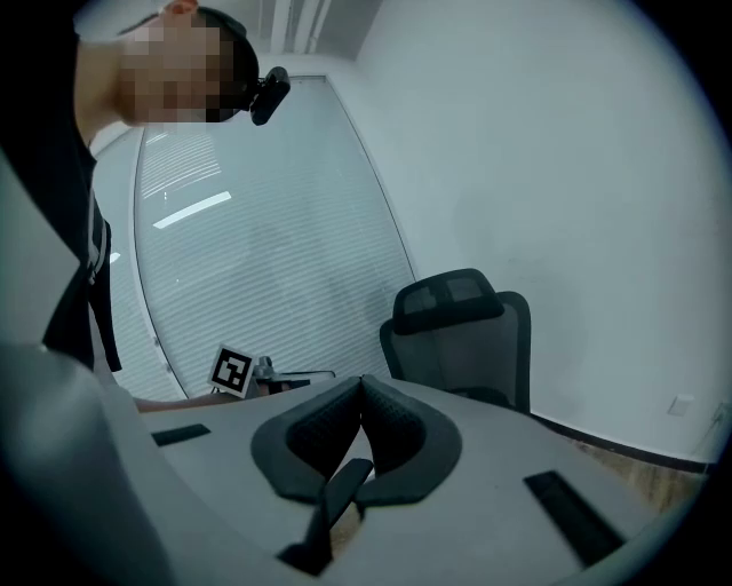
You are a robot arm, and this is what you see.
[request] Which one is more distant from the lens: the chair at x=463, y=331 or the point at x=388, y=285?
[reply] The point at x=388, y=285 is further.
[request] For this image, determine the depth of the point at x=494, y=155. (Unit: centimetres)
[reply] Its depth is about 43.5 cm.
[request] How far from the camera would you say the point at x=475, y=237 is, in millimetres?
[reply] Roughly 607 mm from the viewpoint.
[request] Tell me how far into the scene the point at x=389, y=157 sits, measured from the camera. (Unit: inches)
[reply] Around 27.7 in.
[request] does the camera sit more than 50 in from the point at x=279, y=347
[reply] No.
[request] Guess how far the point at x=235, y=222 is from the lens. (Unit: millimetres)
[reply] 518 mm.
